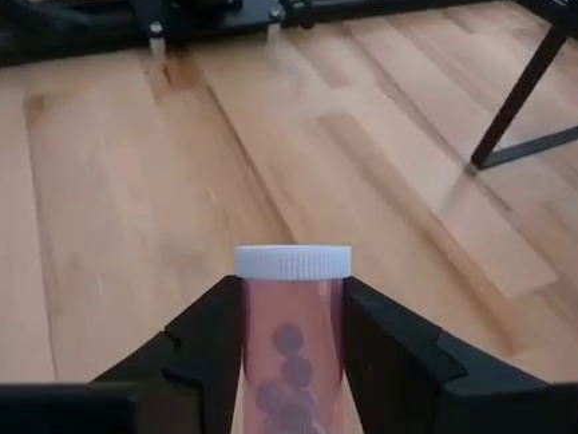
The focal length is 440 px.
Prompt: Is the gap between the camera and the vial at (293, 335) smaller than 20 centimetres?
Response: yep

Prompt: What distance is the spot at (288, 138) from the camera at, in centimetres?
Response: approx. 31.3 centimetres

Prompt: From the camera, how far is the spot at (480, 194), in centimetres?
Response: approx. 30.1 centimetres

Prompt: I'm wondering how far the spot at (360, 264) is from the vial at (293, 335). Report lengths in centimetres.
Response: approx. 16.1 centimetres

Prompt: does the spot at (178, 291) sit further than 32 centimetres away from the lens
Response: nope

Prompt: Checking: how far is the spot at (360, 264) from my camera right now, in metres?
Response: approx. 0.252 metres

